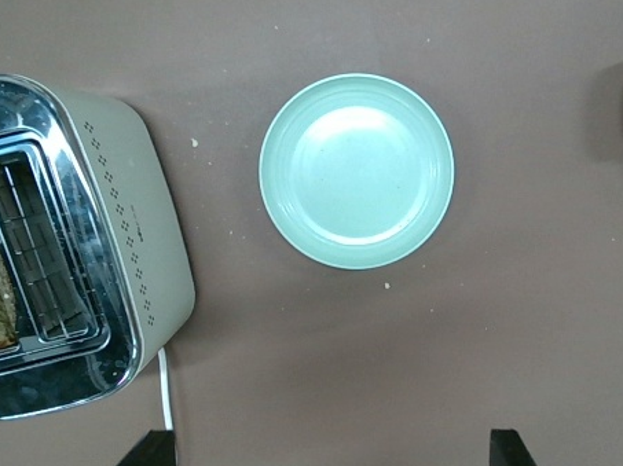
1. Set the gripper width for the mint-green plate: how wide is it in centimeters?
19.8
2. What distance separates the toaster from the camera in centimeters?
37.5
